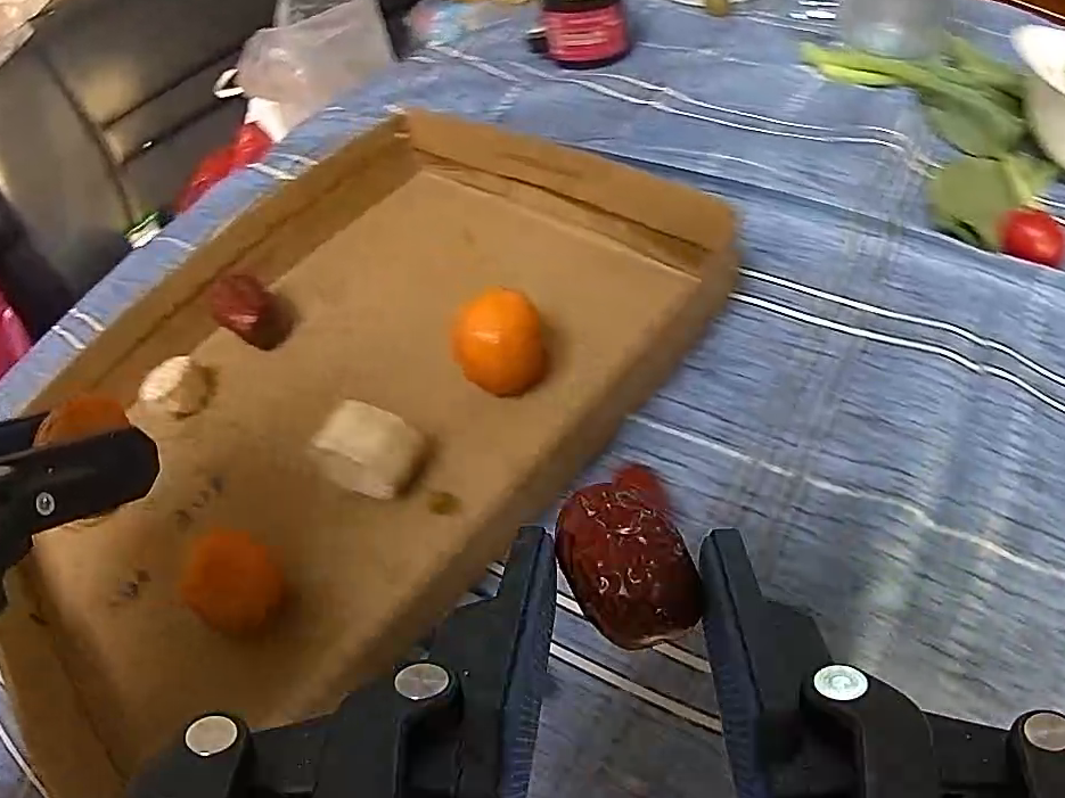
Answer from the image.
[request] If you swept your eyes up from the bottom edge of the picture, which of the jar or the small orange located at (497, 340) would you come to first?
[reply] the small orange
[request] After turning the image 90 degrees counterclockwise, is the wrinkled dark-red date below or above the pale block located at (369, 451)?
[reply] above
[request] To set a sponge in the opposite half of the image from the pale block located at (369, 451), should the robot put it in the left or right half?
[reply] right
